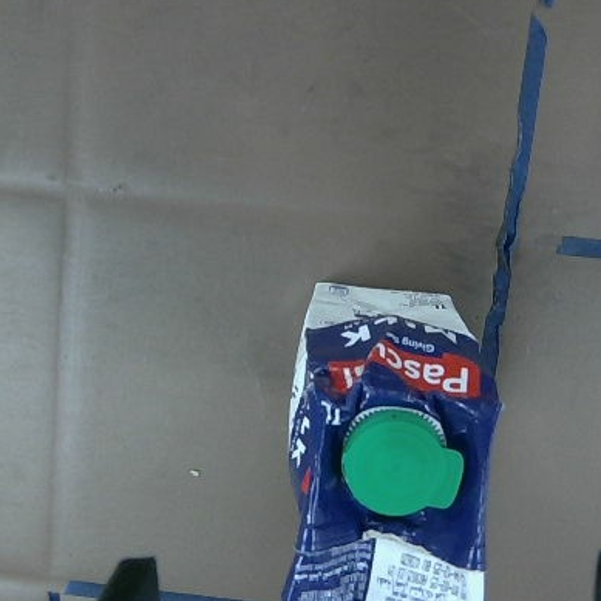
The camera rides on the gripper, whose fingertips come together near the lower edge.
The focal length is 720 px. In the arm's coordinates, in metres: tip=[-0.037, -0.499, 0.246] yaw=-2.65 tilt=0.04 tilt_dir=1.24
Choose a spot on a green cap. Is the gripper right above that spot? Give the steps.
Green cap: at (400, 473)
Where the gripper would land: (367, 486)
Error right in the picture ≈ 0.010 m
Error up in the picture ≈ 0.004 m
Picture right, in the arm's axes = (cos(yaw), sin(yaw)) = (cos(-2.65), sin(-2.65)) = (-0.882, -0.472)
Picture up, in the arm's axes = (-sin(yaw), cos(yaw)) = (0.472, -0.882)
Move = error right · picture right + error up · picture up = 0.010 · (-0.882, -0.472) + 0.004 · (0.472, -0.882) = (-0.007, -0.008) m
New position = tip + move = (-0.037, -0.499) + (-0.007, -0.008) = (-0.044, -0.507) m
Distance to move = √((-0.007)² + (-0.008)²) = 0.011 m
Lined up (within 0.02 m)? 0.011 < 0.02, so yes
